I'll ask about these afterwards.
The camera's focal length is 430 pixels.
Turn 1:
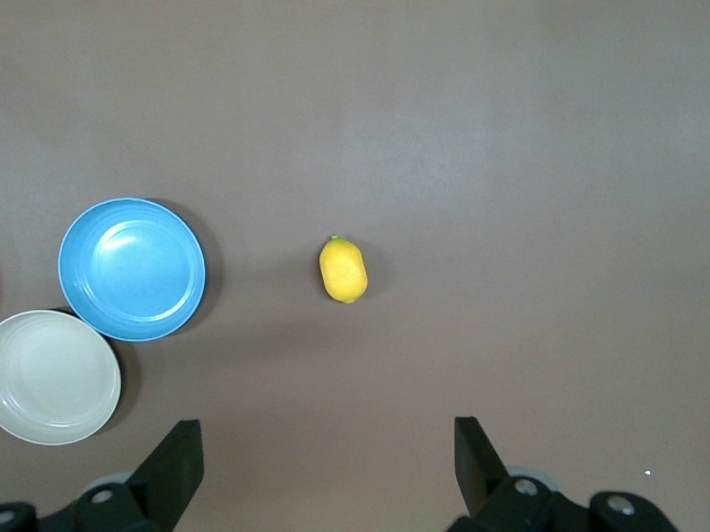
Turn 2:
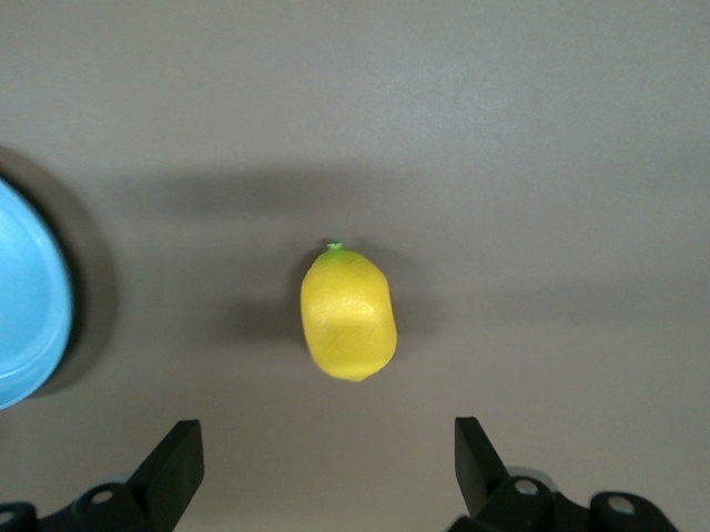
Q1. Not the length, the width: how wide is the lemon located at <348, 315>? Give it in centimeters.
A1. 5.8 cm

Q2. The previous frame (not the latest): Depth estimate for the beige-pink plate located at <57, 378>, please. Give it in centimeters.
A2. 61.6 cm

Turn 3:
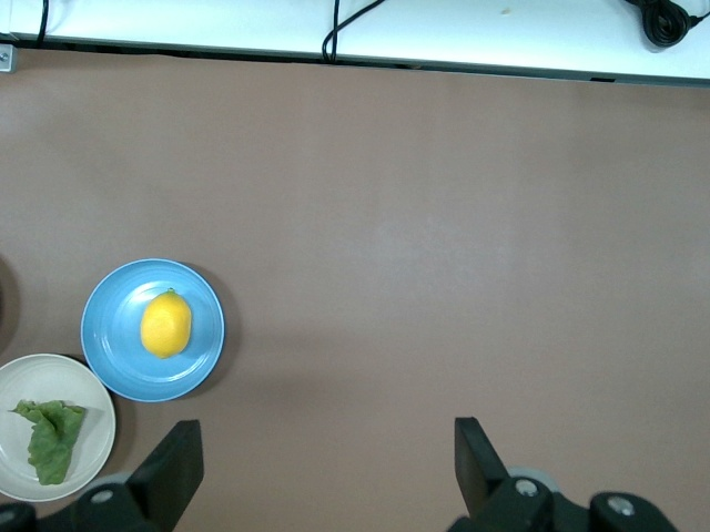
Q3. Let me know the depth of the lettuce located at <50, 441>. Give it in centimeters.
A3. 58.1 cm

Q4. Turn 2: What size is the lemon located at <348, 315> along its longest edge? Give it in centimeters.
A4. 9.4 cm

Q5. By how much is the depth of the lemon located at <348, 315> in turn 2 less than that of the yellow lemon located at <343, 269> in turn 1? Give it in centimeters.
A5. 29.8 cm

